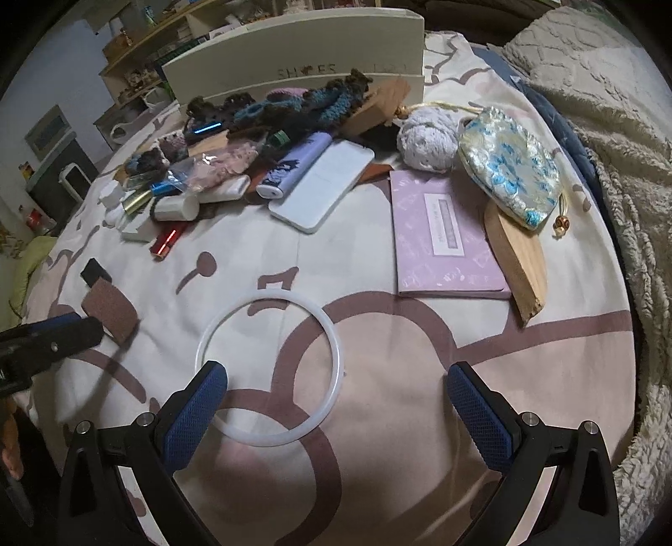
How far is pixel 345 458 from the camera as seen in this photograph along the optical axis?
0.325ft

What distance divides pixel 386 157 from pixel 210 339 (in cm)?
17.8

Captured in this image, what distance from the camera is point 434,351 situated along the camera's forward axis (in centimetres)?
11.8

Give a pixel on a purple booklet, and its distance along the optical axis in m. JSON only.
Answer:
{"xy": [442, 235], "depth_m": 0.139}

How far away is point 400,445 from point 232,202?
19.4cm

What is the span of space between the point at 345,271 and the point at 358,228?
0.101 ft

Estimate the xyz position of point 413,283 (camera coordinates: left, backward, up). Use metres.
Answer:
(-0.038, -0.129, 0.003)

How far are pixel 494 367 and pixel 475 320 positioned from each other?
0.027 meters

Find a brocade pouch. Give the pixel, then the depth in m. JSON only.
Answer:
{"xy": [508, 168], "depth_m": 0.115}

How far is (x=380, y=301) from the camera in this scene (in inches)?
5.24

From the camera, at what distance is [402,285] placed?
129 mm

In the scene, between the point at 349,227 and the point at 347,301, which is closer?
the point at 347,301

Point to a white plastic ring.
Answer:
(269, 296)

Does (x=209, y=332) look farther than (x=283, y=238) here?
No

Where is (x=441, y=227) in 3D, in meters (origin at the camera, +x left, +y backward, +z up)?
(-0.061, -0.142, 0.036)

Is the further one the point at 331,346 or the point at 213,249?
the point at 213,249

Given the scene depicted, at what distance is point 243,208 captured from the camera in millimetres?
176

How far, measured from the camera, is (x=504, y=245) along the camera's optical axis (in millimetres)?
117

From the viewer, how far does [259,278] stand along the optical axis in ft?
0.480

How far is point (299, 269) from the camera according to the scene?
5.75 inches
